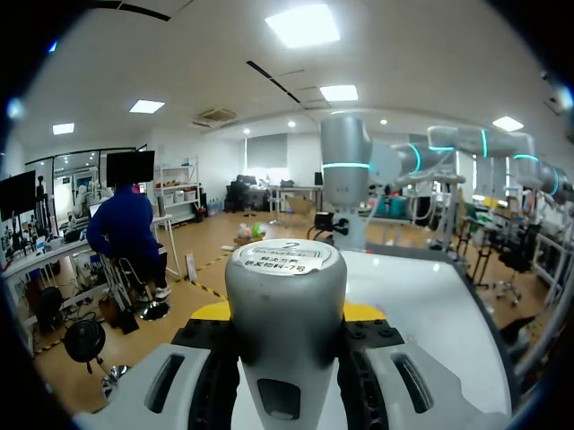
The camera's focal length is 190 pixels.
Operator: Report the depth value at the spot at pixel (x=290, y=106). Measure in metres.
Robot: 3.5 m
Operator: The spot at pixel (x=160, y=90) — depth? Measure in metres.
Robot: 1.9 m
Operator: Please estimate how far the spot at pixel (x=310, y=141) lies from the spot at pixel (x=395, y=228). Measure in metres.
Robot: 4.3 m
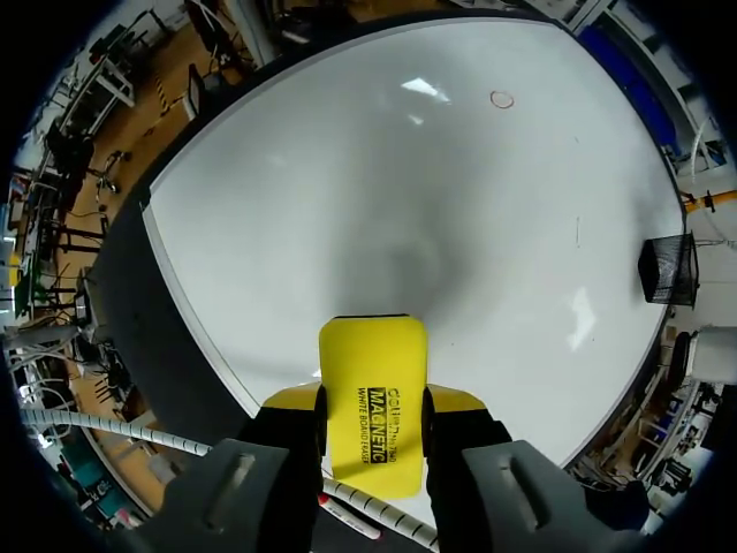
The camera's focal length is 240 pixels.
Operator: Report the depth value at the spot at pixel (x=484, y=278). Measure in metres.
Robot: 0.2 m
Operator: The spot at pixel (x=471, y=343) — depth? Measure in metres.
Robot: 0.2 m
